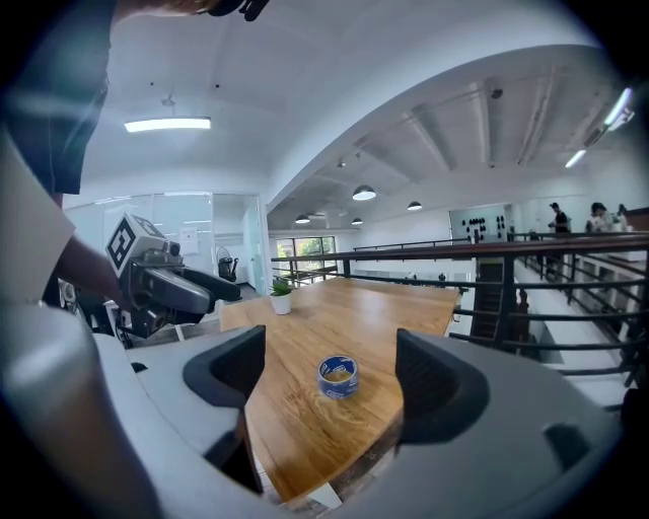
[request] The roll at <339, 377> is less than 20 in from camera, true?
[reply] Yes
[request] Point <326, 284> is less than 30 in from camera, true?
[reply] No
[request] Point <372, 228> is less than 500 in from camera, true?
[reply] Yes
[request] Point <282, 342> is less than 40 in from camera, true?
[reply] Yes
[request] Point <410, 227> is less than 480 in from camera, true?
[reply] Yes
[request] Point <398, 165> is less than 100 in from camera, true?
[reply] No
